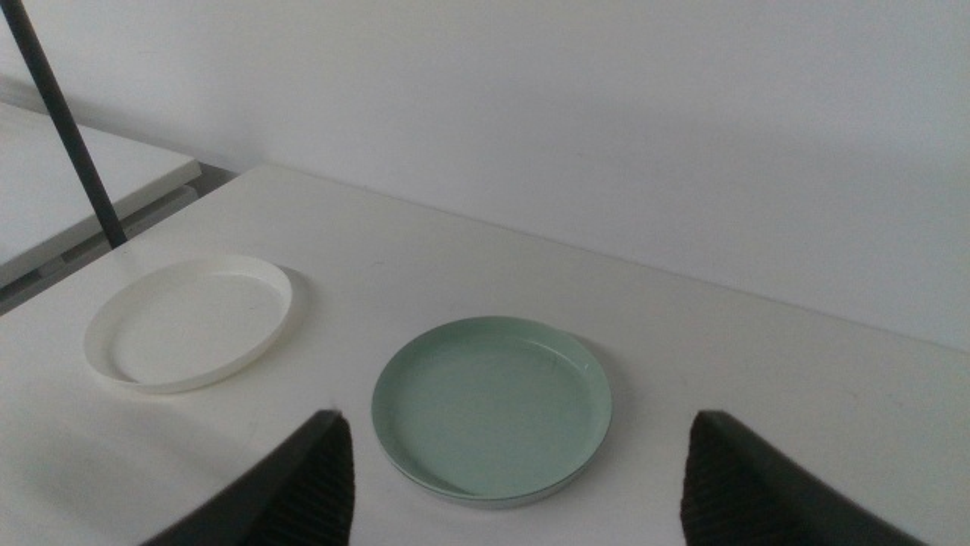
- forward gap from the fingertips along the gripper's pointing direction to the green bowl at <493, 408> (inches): 14.3
